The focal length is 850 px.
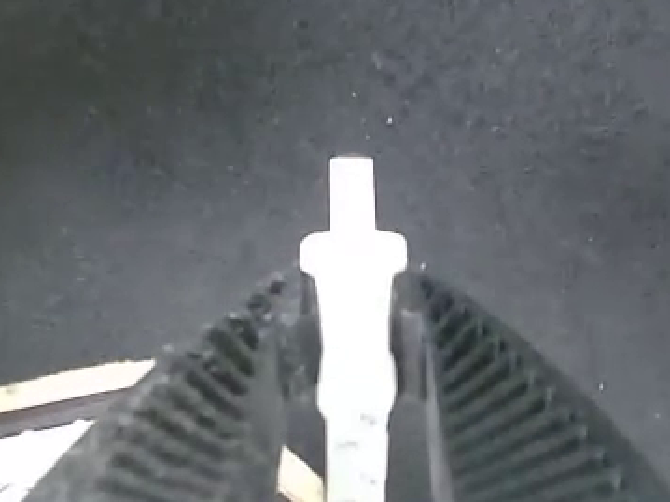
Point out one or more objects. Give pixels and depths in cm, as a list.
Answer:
- white two-prong plug (351, 237): 13.0 cm

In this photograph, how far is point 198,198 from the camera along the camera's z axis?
21.7 cm

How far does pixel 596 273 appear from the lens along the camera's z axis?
0.220 meters

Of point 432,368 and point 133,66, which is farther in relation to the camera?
point 133,66

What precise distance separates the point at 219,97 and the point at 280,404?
0.358ft

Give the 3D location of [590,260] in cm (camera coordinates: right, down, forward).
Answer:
(6.7, 0.3, 21.9)

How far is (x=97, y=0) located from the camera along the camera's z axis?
0.645 feet

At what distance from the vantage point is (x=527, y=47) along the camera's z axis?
196 millimetres

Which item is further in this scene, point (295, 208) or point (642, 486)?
point (295, 208)

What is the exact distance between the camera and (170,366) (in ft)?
0.345

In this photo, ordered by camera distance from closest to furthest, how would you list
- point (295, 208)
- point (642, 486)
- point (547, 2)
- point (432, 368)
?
point (642, 486), point (432, 368), point (547, 2), point (295, 208)

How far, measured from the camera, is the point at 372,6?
0.194 metres

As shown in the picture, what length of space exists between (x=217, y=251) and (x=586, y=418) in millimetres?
142

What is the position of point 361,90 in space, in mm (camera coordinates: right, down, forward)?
(6, -39, 202)

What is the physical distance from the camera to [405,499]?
0.255 m

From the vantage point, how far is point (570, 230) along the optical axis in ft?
0.706
